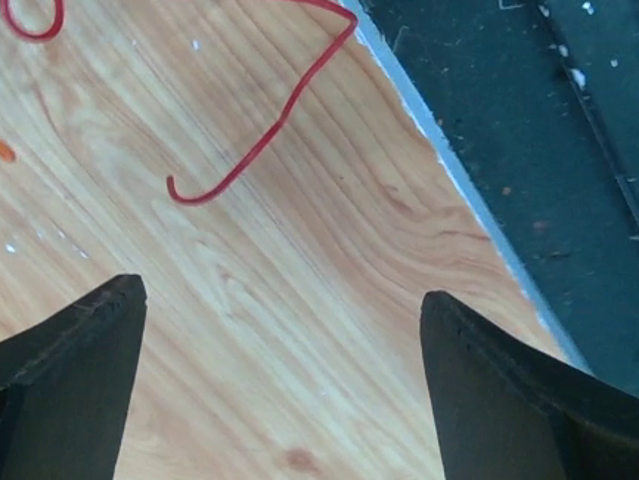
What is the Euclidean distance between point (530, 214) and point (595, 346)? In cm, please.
6.5

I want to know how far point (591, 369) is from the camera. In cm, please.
24.6

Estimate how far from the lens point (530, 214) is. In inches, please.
8.2

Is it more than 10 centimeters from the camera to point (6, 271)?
yes

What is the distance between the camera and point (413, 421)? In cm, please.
24.8

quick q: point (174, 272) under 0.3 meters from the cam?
yes

